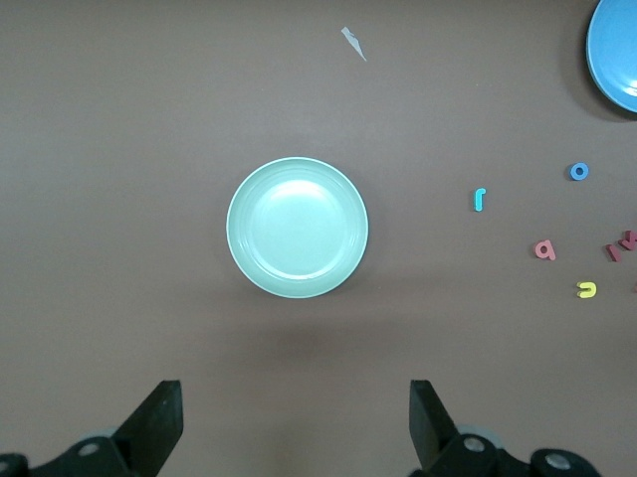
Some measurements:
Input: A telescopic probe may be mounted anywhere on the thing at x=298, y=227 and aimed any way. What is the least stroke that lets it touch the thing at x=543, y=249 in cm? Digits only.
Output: 24.8
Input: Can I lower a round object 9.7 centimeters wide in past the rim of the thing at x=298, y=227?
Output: yep
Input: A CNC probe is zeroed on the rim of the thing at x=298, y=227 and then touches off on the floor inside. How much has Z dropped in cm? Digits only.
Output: 1.7
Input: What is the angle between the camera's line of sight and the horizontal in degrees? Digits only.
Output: 84
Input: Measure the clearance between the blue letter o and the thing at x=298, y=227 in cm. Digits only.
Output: 29.9
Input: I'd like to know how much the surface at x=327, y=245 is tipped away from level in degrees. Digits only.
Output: 2
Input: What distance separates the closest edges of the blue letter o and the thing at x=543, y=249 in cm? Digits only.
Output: 9.2
